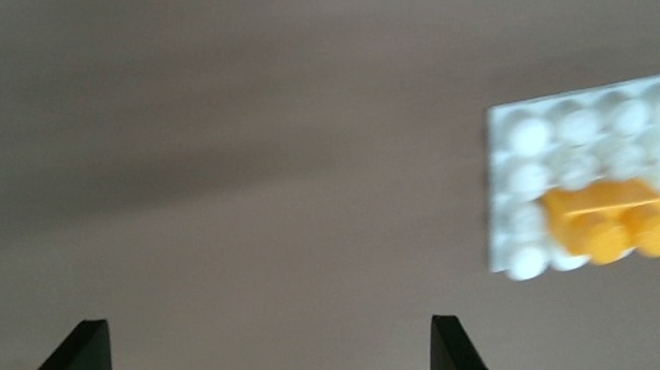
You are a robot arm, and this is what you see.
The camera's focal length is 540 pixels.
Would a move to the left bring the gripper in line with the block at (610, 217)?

no

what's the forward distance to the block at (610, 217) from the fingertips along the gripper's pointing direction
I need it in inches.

Roughly 6.3 in ahead of the tips.

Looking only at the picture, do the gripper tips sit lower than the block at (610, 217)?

Yes.

